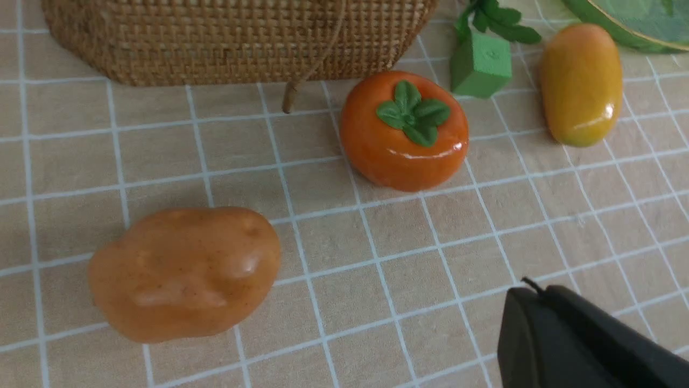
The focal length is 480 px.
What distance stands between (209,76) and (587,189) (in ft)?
1.06

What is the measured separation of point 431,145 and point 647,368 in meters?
0.23

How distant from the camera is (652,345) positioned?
88 millimetres

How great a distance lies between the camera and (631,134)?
469 mm

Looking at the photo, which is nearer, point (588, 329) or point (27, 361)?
point (588, 329)

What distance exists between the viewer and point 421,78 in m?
0.33

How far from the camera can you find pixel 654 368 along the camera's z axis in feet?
0.26

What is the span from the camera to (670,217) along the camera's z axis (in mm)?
436

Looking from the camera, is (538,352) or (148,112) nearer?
(538,352)

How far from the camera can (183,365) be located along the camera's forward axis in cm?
27.5

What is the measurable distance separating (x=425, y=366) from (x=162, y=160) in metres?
0.22

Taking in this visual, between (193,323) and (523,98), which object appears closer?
(193,323)

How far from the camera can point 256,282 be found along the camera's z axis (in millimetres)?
245

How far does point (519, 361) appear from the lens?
10.0cm

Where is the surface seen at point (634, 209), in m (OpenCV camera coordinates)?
(0.251, 0.008, 0.428)

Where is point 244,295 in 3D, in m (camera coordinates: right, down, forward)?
(-0.051, 0.047, 0.240)

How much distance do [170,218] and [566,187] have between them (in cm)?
32.5

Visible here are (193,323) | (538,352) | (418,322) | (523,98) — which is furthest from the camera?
(523,98)

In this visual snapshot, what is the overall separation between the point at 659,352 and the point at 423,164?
0.22m

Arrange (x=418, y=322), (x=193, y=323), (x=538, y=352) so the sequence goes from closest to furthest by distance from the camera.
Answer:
1. (x=538, y=352)
2. (x=193, y=323)
3. (x=418, y=322)

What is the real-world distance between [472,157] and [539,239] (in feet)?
0.28

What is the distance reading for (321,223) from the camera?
335 millimetres

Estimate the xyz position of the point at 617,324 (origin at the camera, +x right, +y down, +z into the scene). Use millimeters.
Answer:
(52, 24, 95)
